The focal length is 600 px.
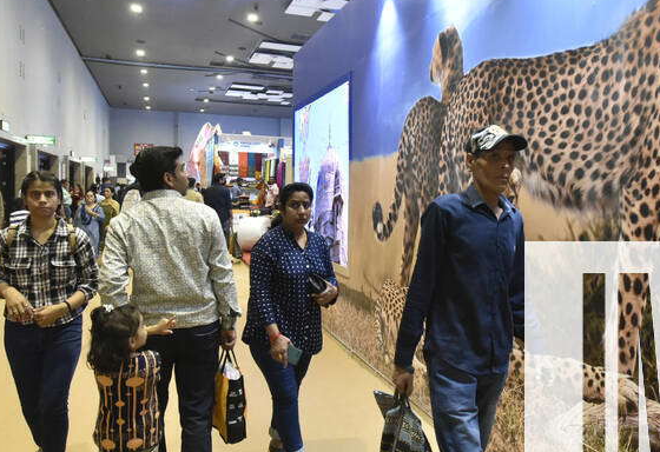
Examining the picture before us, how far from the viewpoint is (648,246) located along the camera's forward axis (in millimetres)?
2002

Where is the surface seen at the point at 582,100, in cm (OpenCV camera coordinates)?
(106, -53, 238)

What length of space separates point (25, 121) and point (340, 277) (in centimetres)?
947

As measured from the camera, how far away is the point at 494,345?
1.97m

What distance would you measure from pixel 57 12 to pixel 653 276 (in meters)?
14.9

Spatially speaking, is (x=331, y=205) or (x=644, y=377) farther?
(x=331, y=205)

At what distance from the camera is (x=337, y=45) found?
575 cm

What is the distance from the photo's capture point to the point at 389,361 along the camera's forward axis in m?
4.48

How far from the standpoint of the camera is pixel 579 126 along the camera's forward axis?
240cm

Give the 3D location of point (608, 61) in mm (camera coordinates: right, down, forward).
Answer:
(1107, -653, 2236)

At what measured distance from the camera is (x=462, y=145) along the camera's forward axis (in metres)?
3.31

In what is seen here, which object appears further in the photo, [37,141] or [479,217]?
[37,141]

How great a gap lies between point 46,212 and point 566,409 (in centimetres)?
238

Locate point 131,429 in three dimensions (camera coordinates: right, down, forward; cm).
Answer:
(-69, 72, 224)

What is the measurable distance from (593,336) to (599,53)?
1144 mm

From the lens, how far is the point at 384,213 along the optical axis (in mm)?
4548

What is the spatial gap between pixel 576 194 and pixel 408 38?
84.6 inches

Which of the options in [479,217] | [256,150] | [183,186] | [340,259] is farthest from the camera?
[256,150]

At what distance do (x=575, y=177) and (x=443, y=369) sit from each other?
104 centimetres

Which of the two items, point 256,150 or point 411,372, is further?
point 256,150

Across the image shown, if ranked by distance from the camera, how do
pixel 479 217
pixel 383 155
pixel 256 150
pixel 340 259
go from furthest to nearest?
1. pixel 256 150
2. pixel 340 259
3. pixel 383 155
4. pixel 479 217

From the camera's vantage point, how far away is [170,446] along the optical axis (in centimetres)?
352

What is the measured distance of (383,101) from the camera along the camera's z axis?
4.58m
